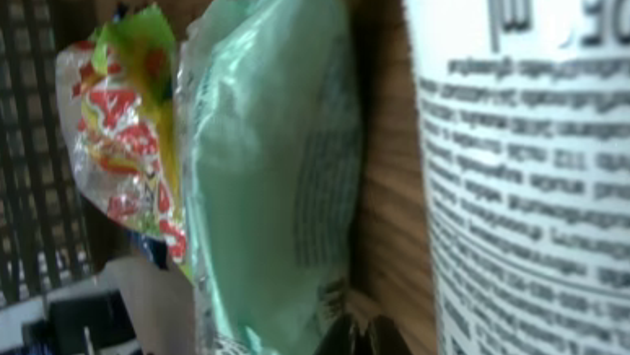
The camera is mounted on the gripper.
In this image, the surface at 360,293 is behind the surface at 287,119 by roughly 4.0 cm.
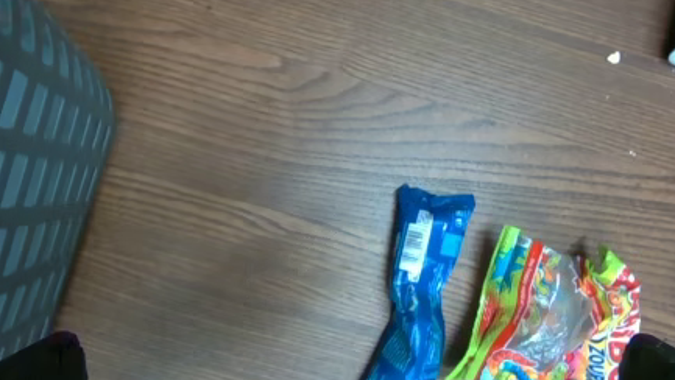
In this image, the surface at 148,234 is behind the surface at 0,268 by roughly 13.7 cm.
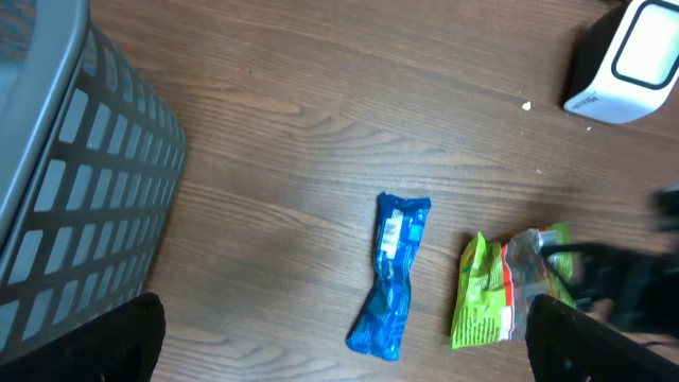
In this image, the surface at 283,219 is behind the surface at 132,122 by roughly 17.8 cm.
